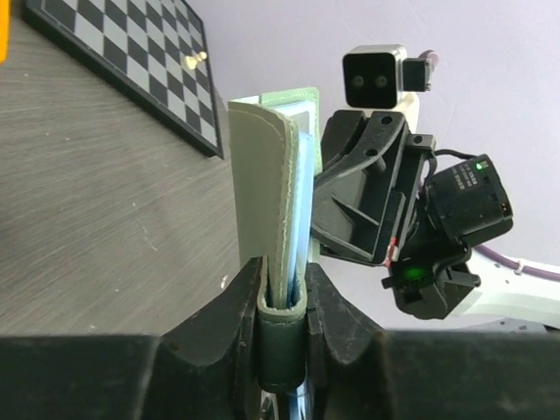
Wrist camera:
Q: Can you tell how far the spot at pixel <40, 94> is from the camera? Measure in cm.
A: 39.0 centimeters.
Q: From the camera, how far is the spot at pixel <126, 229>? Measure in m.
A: 0.427 meters.
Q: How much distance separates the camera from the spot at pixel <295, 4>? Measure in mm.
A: 733 millimeters.
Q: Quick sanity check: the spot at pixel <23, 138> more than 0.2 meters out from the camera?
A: Yep.
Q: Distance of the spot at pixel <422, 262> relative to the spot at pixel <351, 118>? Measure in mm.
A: 154 millimeters.
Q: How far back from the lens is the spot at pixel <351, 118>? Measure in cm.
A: 28.8 centimeters.
